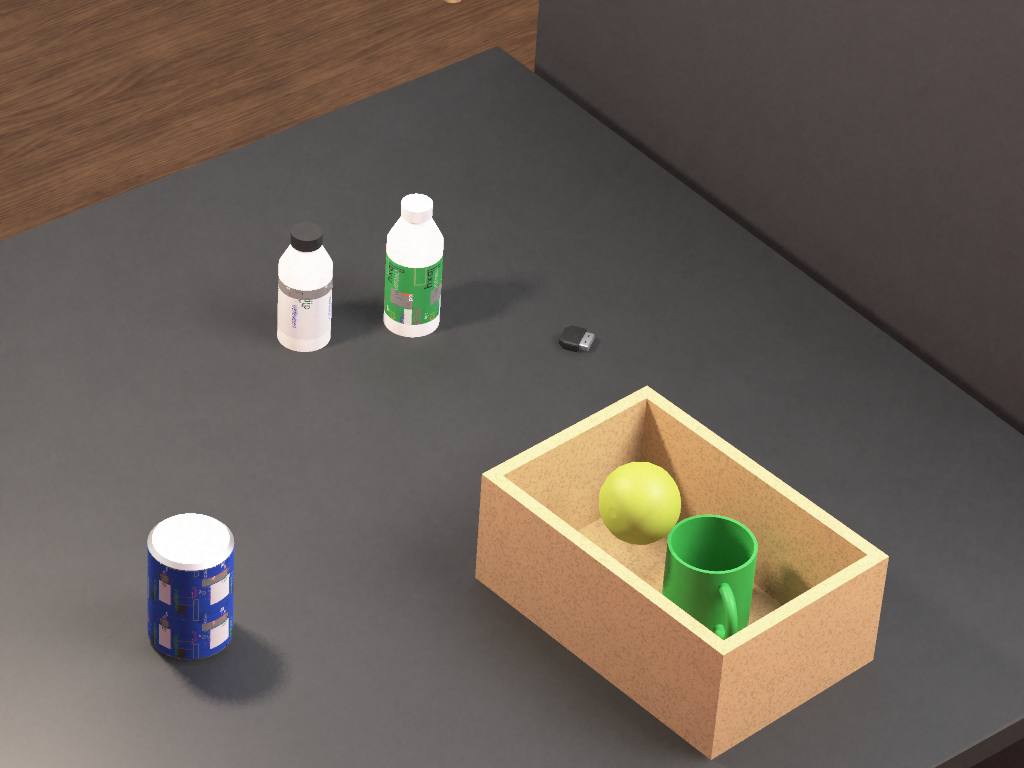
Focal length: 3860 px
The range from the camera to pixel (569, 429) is 3.4 m.
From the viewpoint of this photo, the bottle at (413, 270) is 3.7 m away.
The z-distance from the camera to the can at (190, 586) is 3.3 m.
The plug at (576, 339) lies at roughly 3.7 m from the camera.
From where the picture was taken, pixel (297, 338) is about 3.7 m away.
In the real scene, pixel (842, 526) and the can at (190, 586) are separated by 0.6 m, point to point.
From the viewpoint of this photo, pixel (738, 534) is 3.4 m away.
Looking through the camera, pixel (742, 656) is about 3.2 m away.
